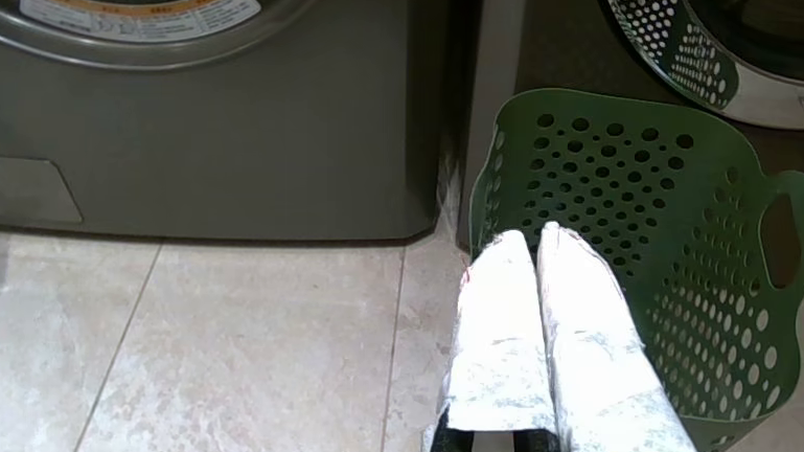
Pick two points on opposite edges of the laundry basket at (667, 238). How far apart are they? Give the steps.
True span: about 37.9 cm
Endpoints: (511, 100), (799, 354)
Span in pixels = sqrt((799 - 511)^2 + (354 - 100)^2) = 384 px
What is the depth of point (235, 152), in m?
0.81
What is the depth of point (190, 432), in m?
0.77
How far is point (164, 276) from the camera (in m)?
0.90
